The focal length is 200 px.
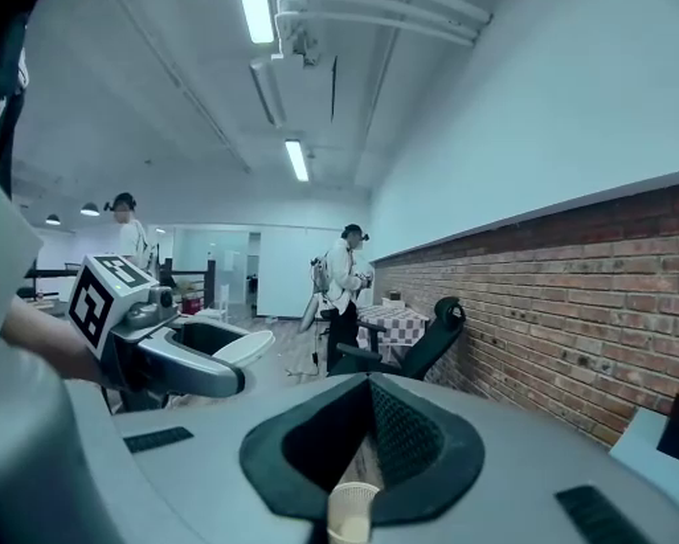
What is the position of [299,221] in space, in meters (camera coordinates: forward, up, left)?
(4.502, 1.141, 0.915)

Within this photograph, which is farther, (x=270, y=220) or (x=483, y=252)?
(x=270, y=220)

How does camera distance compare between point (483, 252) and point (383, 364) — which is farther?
point (383, 364)

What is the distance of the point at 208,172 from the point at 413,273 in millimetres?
5236

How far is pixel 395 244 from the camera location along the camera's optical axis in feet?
8.157

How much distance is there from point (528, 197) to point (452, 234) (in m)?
0.623

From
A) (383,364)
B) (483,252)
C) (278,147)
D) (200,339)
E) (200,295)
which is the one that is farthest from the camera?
(200,295)

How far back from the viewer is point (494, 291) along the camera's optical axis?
0.927 m

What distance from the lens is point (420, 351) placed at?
1158mm

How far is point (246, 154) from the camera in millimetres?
3640

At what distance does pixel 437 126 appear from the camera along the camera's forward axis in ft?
4.431

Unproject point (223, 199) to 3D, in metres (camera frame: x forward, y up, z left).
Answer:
(4.384, 1.711, 2.799)

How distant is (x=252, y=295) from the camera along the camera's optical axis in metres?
4.699

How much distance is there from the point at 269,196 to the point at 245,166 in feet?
2.880

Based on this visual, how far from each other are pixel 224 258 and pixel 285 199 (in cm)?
202.4

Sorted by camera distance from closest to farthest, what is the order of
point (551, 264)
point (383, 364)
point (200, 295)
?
point (551, 264)
point (383, 364)
point (200, 295)

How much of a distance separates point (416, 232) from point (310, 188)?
11.140ft

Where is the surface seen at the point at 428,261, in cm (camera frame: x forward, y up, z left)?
(181.9, 10.6, -86.1)

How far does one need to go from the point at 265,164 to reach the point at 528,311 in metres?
4.908

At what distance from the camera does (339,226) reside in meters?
4.522

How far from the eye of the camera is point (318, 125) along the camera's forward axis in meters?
2.070

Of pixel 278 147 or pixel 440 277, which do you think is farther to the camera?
pixel 278 147

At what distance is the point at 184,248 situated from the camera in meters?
4.504
